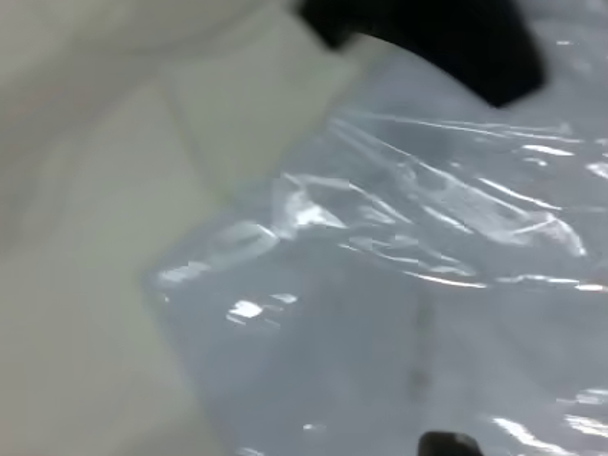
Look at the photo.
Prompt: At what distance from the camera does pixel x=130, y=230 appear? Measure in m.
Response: The estimated depth of pixel x=130, y=230 from the camera is 0.398 meters.

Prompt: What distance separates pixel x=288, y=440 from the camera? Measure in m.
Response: From where the picture was taken, pixel x=288, y=440 is about 0.338 meters away.

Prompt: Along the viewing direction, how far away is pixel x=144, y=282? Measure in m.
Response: Relative to the camera, pixel x=144, y=282 sits at a depth of 0.385 meters.

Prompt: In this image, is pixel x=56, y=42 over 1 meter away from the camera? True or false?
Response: false

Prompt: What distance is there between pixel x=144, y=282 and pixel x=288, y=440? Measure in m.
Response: Going straight from pixel x=144, y=282 to pixel x=288, y=440 covers 0.099 meters.

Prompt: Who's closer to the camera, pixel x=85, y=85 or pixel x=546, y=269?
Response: Looking at pixel x=85, y=85 and pixel x=546, y=269, what sits nearer the lens is pixel x=546, y=269.

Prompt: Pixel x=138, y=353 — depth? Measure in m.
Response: The distance from the camera to pixel x=138, y=353 is 0.373 meters.

